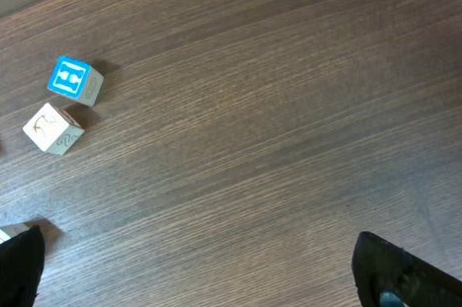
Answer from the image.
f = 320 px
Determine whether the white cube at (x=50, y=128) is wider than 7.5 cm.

no

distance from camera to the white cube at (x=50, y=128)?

about 26.0 cm

